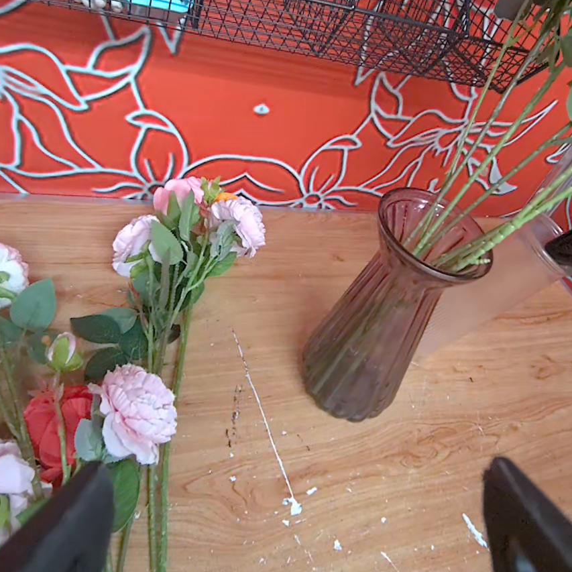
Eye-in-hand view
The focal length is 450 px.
**Question:** If you cut the photo in half but wanted to keep the pink bloom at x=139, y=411, which half would you keep, right or left?
1: left 2: right
**Answer:** 1: left

**Question:** If objects are stored in an array ordered by image column, with index 0 at the left, which gets index 0: the red rose at x=76, y=402 or the vase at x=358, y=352?
1: the vase 2: the red rose
**Answer:** 2: the red rose

**Question:** Is it wrong to say that the vase sits right of the pink bloom from the camera's point of view?
1: yes 2: no
**Answer:** 2: no

